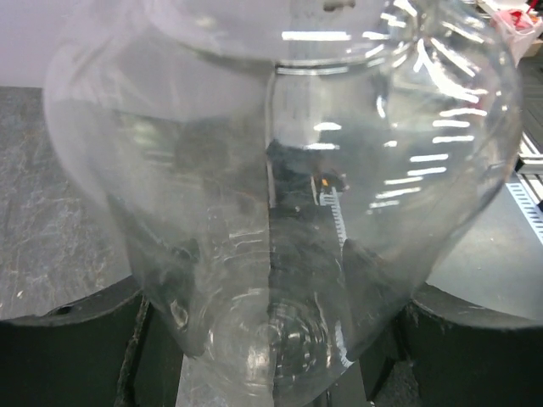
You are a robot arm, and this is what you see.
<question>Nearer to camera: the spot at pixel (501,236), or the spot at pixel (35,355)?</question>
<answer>Going with the spot at pixel (35,355).</answer>
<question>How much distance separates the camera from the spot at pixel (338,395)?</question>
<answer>I'd estimate 407 mm.</answer>
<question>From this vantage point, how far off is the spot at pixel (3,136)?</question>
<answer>Looks like 652 mm.</answer>
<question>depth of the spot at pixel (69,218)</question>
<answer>542 mm or so.</answer>
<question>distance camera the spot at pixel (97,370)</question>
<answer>Roughly 63 mm from the viewpoint.</answer>
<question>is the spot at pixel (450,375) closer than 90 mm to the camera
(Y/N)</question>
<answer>Y</answer>
